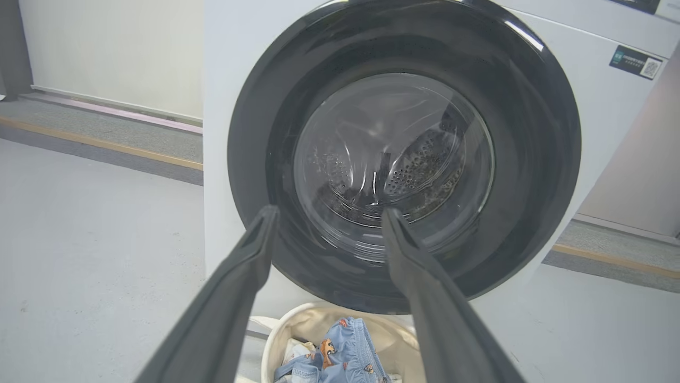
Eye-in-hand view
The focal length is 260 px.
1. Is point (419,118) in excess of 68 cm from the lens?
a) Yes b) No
b
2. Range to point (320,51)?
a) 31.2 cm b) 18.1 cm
a
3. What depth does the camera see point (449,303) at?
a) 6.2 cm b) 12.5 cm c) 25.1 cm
a
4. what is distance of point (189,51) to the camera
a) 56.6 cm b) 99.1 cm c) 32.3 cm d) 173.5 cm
b
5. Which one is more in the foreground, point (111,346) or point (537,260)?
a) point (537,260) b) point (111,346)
a
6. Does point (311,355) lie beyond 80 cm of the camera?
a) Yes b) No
b
